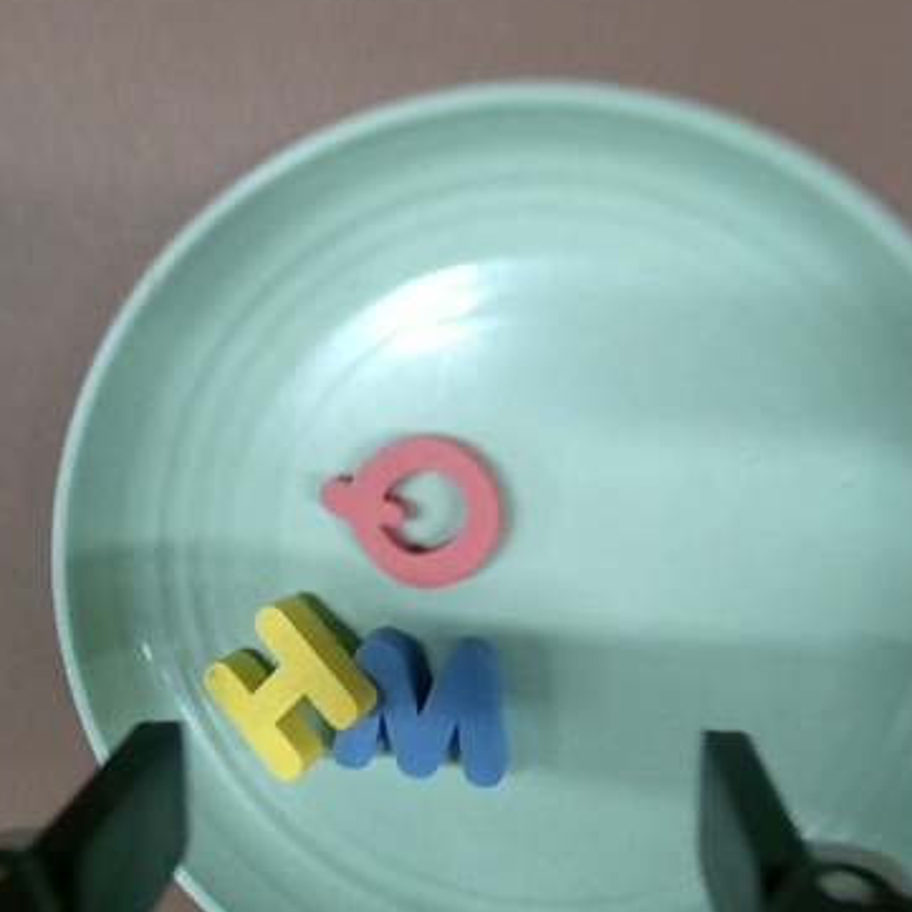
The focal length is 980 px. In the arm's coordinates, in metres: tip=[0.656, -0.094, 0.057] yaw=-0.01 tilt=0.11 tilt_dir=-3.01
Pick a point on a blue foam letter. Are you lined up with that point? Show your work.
Blue foam letter: pixel (461, 708)
Where the gripper would land: (482, 677)
Gap right in the picture ~ -0.005 m
Gap up in the picture ~ -0.007 m
Picture right, in the arm's axes = (cos(yaw), sin(yaw)) = (cos(-0.01), sin(-0.01)) = (1.000, -0.010)
Picture up, in the arm's axes = (-sin(yaw), cos(yaw)) = (0.010, 1.000)
Move = gap right * picture right + gap up * picture up = -0.005 * (1.000, -0.010) + (-0.007) * (0.010, 1.000) = (-0.005, -0.007) m
Goal = tip + move = (0.656, -0.094) + (-0.005, -0.007) = (0.651, -0.101) m
Length of the move = sqrt((-0.005)**2 + (-0.007)**2) = 0.009 m
Lined up (within 0.02 m)? 0.009 < 0.02, so yes
